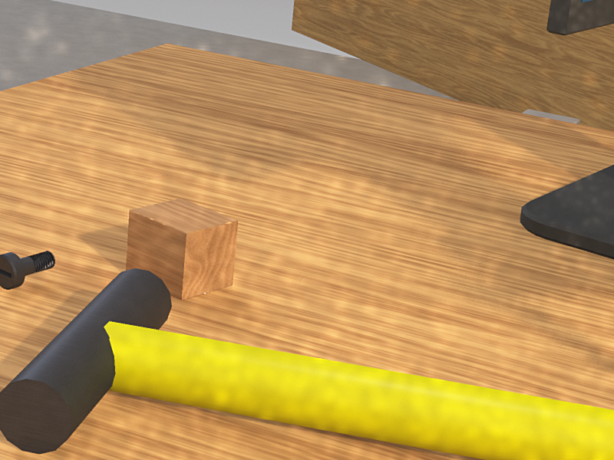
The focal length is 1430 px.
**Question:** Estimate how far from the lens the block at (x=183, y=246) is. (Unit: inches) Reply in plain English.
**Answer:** Looks like 23.6 inches.

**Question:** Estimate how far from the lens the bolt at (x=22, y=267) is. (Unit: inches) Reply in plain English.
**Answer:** Looks like 23.4 inches.

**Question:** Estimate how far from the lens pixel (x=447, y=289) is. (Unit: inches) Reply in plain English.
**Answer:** Looks like 25.6 inches.

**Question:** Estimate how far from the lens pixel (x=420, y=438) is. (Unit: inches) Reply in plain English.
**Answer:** Looks like 19.2 inches.

